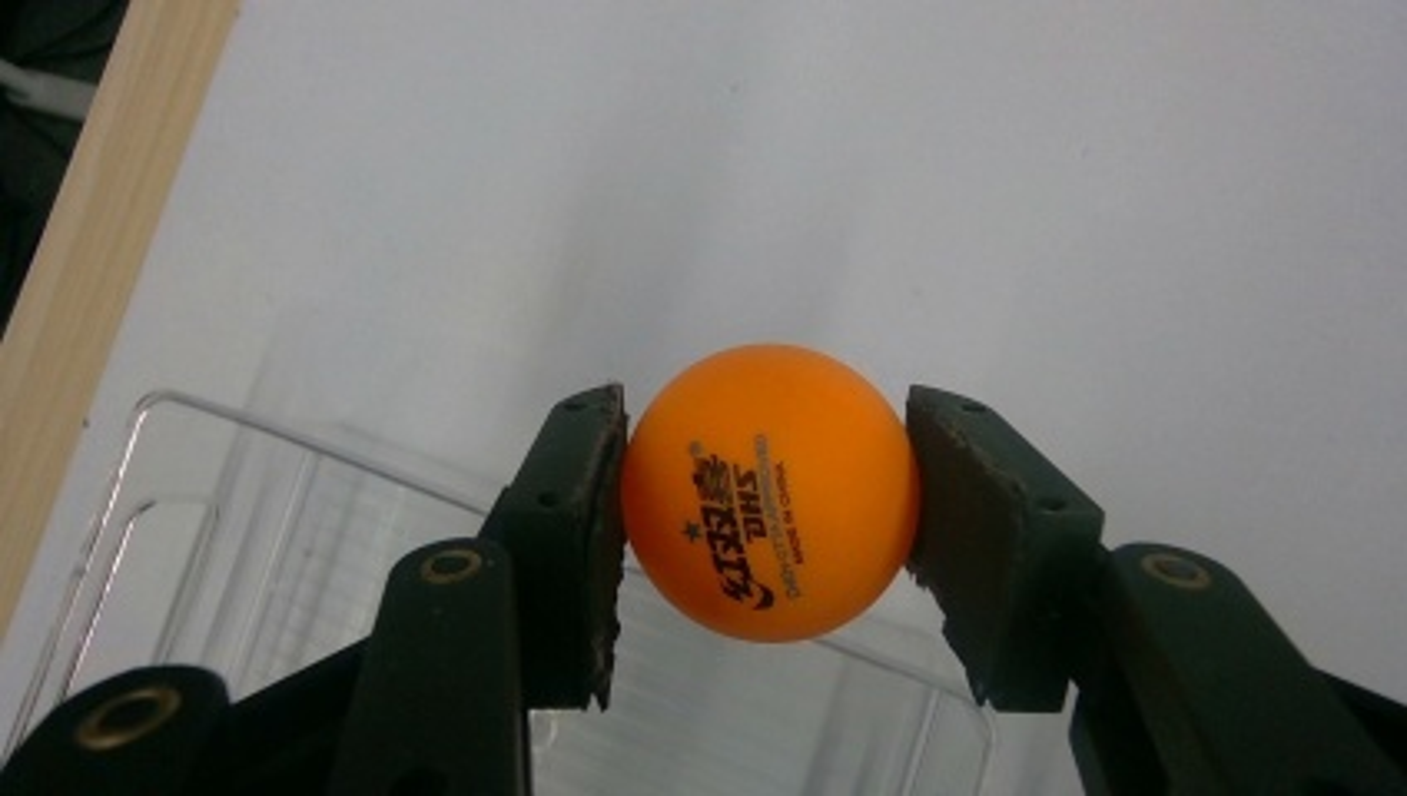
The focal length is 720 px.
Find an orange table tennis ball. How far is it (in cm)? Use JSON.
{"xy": [768, 475], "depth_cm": 7.5}
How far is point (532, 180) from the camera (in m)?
0.30
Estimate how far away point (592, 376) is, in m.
0.28
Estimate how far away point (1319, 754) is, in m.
0.05
